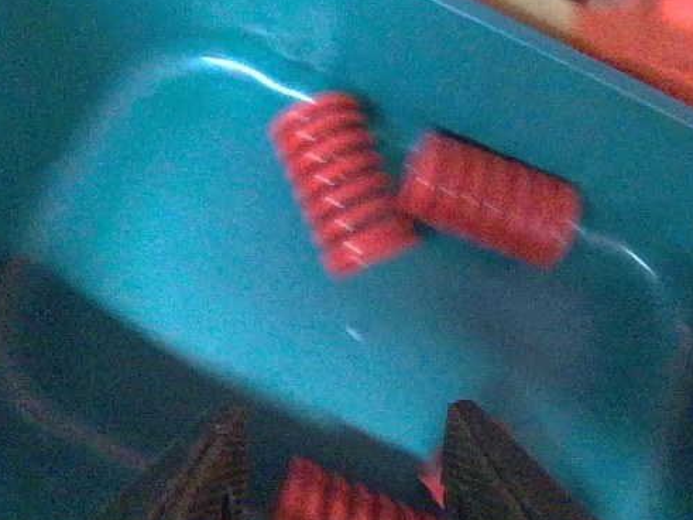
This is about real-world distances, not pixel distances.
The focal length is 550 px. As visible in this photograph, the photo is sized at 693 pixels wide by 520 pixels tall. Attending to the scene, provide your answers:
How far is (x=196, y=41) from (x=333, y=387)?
12.4 cm

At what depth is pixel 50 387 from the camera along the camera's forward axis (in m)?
0.17

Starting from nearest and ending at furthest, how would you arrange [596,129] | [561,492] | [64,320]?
1. [561,492]
2. [596,129]
3. [64,320]

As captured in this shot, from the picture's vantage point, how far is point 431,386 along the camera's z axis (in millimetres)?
182

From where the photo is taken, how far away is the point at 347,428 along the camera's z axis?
0.583 feet

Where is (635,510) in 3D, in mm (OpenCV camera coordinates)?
(95, 82, 182)

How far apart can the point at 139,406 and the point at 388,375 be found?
80 mm

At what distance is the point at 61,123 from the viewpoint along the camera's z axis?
0.541 ft

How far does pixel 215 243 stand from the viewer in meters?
0.18

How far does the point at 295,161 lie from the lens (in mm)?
168

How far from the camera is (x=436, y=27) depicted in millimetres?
143

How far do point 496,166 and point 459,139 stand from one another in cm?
2.0

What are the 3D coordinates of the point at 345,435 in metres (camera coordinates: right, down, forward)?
(0.000, 0.056, 0.177)

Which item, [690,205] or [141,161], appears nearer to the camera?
[690,205]

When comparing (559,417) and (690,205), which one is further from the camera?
(559,417)

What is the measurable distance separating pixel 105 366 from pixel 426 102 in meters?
0.13

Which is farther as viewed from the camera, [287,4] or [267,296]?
[267,296]

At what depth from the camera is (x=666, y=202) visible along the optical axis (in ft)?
0.54

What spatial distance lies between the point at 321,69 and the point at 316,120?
0.095ft

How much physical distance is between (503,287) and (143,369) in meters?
0.12

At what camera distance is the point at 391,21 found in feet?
0.49

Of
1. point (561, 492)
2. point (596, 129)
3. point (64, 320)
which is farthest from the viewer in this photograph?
point (64, 320)

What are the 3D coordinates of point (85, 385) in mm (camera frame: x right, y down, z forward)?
(-82, 39, 171)
